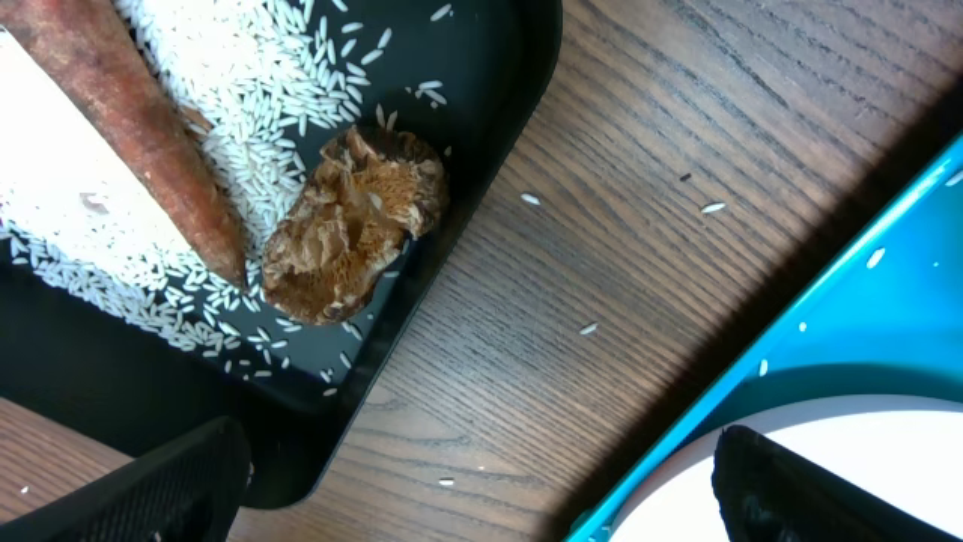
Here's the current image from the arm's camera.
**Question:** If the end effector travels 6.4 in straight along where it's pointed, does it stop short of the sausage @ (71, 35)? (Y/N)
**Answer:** N.

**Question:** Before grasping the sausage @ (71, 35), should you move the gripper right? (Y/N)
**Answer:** N.

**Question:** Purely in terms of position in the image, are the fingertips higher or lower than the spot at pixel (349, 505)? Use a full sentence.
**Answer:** The fingertips are higher in the image.

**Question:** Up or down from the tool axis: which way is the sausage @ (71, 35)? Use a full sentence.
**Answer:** For pointing at the sausage @ (71, 35), the required vertical shift in the end effector's frame is up.

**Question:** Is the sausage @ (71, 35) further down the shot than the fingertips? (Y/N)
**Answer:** N.

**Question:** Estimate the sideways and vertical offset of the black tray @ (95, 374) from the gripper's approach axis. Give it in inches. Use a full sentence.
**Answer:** Aligning the claw with the black tray @ (95, 374) in gripper coordinates takes 5.4 in left and 1.4 in down.

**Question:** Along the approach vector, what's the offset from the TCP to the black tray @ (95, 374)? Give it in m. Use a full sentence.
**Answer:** Depth-wise, along the approach, the black tray @ (95, 374) lies in front of the fingers by 0.068 m.

